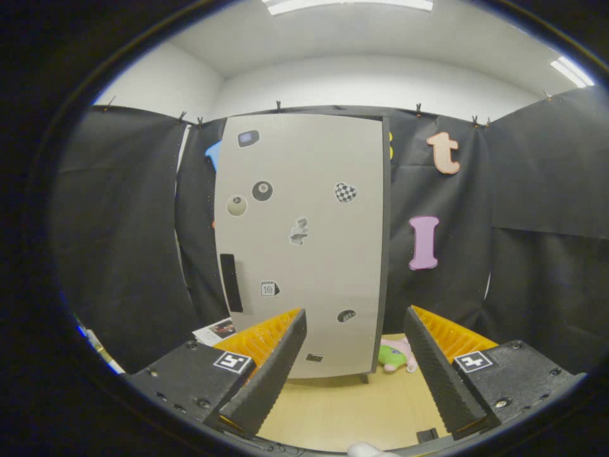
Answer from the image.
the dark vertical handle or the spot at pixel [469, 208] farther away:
the spot at pixel [469, 208]
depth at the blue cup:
not in view
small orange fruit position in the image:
no small orange fruit in this image
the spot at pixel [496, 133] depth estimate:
64.8 centimetres
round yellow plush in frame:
false
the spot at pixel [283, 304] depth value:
40.0 centimetres
